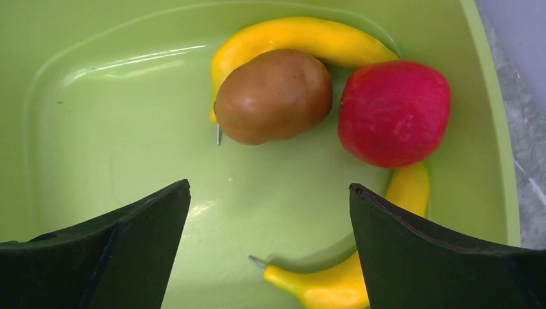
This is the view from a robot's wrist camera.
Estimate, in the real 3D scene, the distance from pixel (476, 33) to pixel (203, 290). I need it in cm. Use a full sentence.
Measured in 3D, the distance from pixel (476, 33) to pixel (203, 290) is 27.4 centimetres.
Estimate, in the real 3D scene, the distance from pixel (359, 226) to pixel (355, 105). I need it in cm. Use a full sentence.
Measured in 3D, the distance from pixel (359, 226) to pixel (355, 105) is 8.7 centimetres.
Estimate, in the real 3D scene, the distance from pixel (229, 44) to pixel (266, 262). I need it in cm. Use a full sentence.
Measured in 3D, the distance from pixel (229, 44) to pixel (266, 262) is 18.2 centimetres.
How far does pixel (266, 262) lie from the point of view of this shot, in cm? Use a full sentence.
Measured from the camera, pixel (266, 262) is 24.1 centimetres away.
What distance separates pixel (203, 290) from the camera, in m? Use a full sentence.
From the viewpoint of this photo, pixel (203, 290) is 0.239 metres away.
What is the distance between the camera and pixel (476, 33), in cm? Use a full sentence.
Along the camera's viewing axis, pixel (476, 33) is 16.7 centimetres out.
